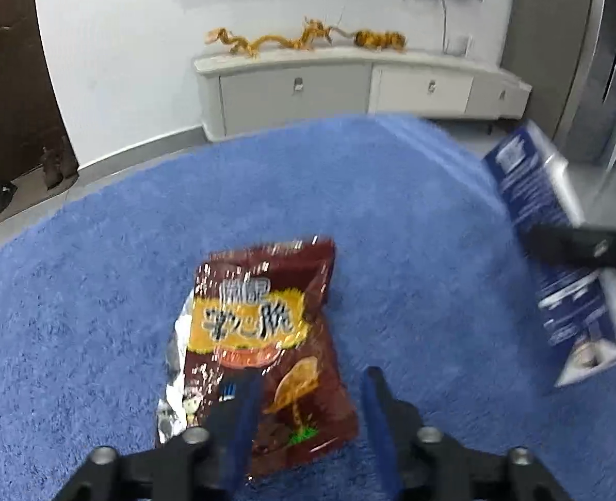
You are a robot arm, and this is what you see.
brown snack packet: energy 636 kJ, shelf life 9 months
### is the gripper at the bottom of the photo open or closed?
it's open, with a gap between its two dark fingers.

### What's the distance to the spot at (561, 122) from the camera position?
132.4 centimeters

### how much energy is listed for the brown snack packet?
it's listed at 636 kJ.

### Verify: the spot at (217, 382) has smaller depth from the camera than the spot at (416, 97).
yes

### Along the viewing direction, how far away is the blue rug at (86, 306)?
17.7 centimeters

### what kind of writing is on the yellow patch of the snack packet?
it has big dark chinese-style characters with a pale outline.

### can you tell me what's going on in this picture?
a robot gripper is over a blue surface with a shiny brown snack packet on it, while a blue and white package is held by something dark at the right, and a low white cabinet with a golden dragon-like ornament stands against the wall behind.

